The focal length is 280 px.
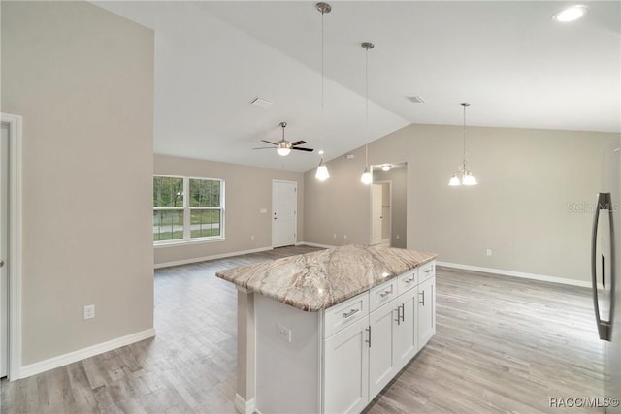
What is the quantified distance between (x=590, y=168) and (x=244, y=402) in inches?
241

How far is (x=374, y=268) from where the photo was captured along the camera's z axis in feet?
7.24

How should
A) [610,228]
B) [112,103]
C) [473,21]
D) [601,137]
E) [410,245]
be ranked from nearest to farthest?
[610,228], [473,21], [112,103], [601,137], [410,245]

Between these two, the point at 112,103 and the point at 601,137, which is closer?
the point at 112,103

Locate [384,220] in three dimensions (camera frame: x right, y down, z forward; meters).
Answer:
(2.50, 0.46, 9.40)

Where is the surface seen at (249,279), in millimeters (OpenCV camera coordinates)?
(-402, 482, 1850)

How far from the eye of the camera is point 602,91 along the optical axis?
288 centimetres

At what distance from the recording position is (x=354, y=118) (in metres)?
5.89

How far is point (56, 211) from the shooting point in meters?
2.41

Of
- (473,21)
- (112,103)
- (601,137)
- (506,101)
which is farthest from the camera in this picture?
(601,137)

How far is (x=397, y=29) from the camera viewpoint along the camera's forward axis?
241 centimetres

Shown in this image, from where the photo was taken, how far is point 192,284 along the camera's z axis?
4801mm

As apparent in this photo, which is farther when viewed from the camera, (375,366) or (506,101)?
(506,101)

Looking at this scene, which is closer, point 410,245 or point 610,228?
point 610,228

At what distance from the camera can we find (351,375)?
1.72 m

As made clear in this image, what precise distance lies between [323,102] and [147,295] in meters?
3.90

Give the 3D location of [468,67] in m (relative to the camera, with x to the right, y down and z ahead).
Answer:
(1.63, -1.44, 2.88)

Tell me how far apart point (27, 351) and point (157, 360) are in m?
0.99

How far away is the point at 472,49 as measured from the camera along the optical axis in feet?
8.28

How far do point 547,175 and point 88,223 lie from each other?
6800 millimetres

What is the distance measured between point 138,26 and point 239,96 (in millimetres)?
1594

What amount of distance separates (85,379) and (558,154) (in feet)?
23.3

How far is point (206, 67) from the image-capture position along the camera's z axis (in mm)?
3498
